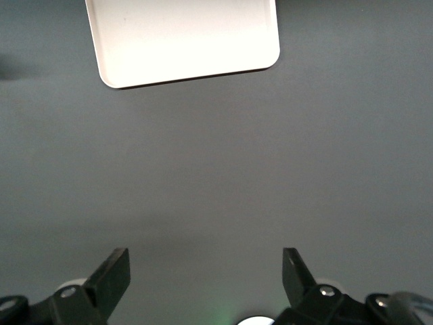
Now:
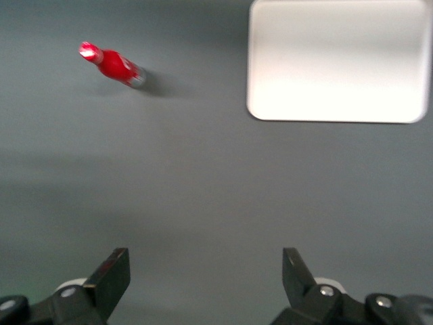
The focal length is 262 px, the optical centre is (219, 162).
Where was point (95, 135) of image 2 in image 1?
out of view
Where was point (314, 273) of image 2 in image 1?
[207, 234]
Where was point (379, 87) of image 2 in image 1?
[231, 32]
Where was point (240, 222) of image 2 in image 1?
[122, 197]
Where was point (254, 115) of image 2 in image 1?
[108, 84]
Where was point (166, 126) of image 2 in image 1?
[21, 111]
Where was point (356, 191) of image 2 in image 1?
[231, 145]
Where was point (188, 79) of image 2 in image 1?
[31, 55]
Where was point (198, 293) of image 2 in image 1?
hidden
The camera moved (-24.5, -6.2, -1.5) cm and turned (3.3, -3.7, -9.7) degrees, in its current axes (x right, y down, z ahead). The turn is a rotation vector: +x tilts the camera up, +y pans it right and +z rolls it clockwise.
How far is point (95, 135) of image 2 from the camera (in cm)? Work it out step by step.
In image 1: out of view, so can't triangulate
Depth by eye ≈ 62.2 cm
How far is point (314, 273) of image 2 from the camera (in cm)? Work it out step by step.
In image 1: (207, 234)
Lens distortion: small
With the camera's turn undone = (207, 234) rotated by (-3.3, 3.7, 9.7) degrees = (210, 249)
Shift in x = 210 − 314 = -104 px
Pixels from centre = 210 − 219 = -9 px
Depth = (focal length × move right − pixels from centre × move ahead) ÷ shift = (262 × (-24.5) − (-9) × (-1.5)) ÷ (-104) = (-6419 − 13.5) ÷ (-104) = -6432.5 ÷ (-104) = 61.9 cm
